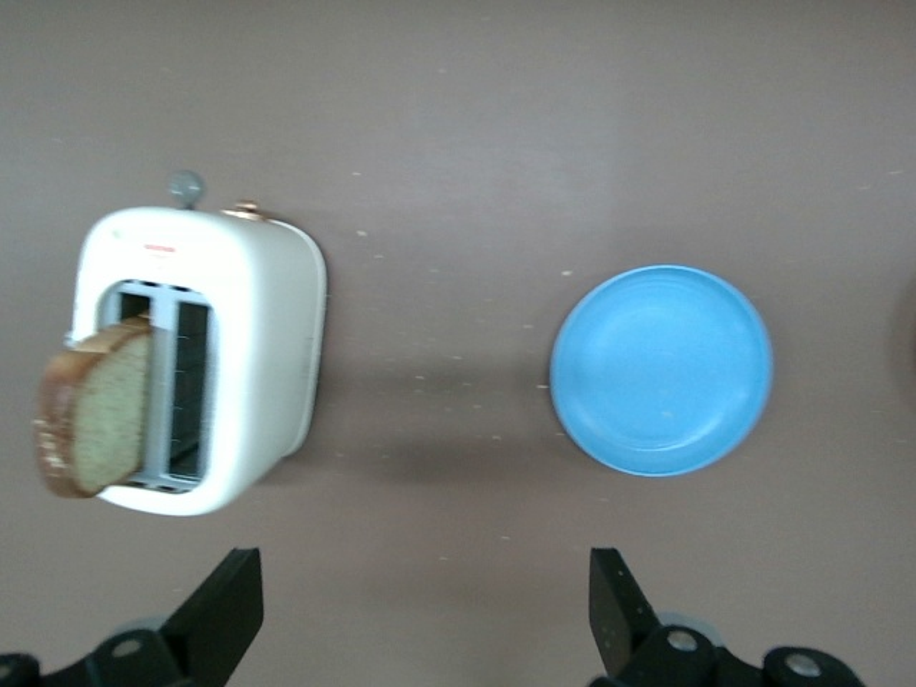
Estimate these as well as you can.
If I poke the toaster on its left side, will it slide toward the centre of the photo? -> yes
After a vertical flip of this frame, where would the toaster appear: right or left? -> left
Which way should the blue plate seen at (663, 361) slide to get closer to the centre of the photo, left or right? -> left
